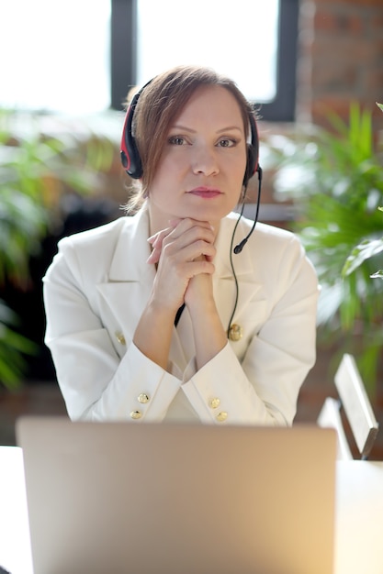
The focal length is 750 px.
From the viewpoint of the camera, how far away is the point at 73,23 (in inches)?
122

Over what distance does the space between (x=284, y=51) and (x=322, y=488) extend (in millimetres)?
2618

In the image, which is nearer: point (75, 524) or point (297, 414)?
point (75, 524)

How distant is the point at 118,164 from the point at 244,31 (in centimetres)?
77

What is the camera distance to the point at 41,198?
2.69 m

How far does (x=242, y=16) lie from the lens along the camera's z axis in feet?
10.1

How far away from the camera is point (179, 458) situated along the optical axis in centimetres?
82

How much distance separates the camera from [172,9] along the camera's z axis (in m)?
3.10

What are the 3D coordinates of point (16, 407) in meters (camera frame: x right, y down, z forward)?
(-0.71, 0.49, 3.07)

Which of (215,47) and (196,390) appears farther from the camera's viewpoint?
(215,47)

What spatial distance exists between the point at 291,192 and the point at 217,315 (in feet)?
3.63

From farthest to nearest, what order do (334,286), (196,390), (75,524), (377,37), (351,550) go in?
1. (377,37)
2. (334,286)
3. (196,390)
4. (351,550)
5. (75,524)

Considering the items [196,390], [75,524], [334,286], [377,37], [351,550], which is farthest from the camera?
[377,37]

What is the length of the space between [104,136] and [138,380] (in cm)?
157

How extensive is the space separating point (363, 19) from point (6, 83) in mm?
1456

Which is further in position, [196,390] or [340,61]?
[340,61]

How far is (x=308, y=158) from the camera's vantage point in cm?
233

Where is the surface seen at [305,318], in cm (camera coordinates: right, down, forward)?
(22, 6, 145)

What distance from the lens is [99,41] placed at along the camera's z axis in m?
3.13

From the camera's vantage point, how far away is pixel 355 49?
2.89m

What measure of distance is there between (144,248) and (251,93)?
6.23 ft

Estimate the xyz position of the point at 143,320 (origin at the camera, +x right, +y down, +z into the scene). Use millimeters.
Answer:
(-84, 59, 1328)

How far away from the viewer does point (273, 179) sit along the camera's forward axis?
2.92 metres
